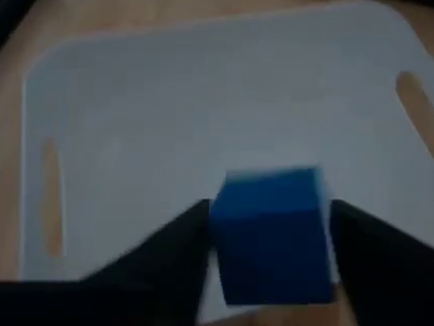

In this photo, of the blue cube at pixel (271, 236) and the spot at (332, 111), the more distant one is the spot at (332, 111).
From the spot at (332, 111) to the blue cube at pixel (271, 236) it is 172mm.
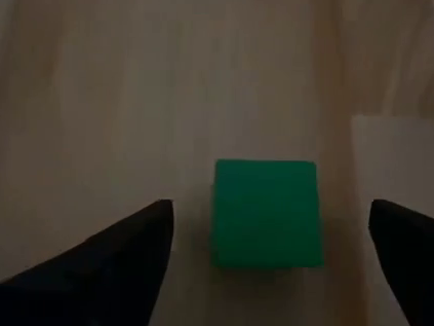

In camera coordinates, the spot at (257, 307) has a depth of 113mm.
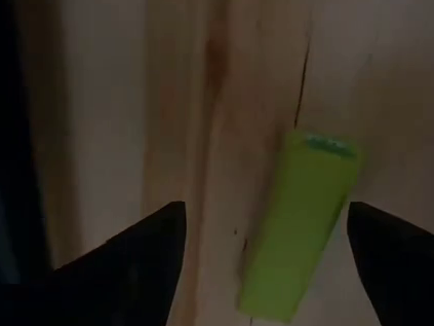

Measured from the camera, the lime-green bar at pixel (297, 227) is 105mm away.
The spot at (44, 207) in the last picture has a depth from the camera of 140mm.
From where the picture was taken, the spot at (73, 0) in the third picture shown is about 101mm away.
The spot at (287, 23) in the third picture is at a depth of 92mm.
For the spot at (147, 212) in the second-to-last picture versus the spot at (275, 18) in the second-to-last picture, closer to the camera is the spot at (147, 212) in the second-to-last picture.
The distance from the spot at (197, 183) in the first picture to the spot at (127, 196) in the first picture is 43mm.
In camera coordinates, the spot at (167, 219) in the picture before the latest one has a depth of 102mm.
